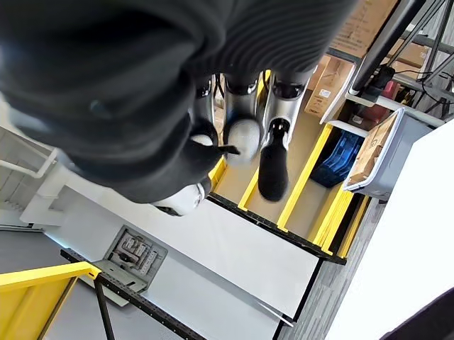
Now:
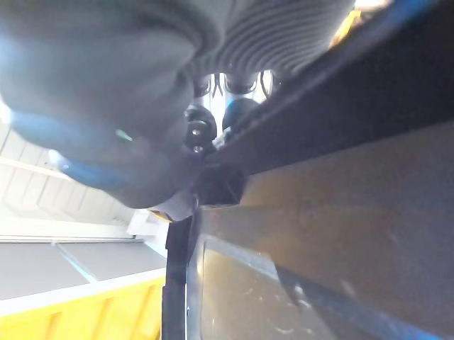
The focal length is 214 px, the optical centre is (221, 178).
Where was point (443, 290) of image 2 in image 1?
out of view
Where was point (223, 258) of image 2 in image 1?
out of view
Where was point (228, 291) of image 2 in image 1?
out of view
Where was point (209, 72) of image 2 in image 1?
on the gripper
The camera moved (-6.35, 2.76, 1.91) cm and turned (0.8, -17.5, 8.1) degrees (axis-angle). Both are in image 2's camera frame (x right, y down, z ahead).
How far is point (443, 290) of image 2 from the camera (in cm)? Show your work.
Same point in image 1: out of view, so can't triangulate
Estimated depth ≈ 3.8 cm
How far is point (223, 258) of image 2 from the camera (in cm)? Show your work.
Same point in image 1: out of view, so can't triangulate
Estimated depth ≈ 9.6 cm
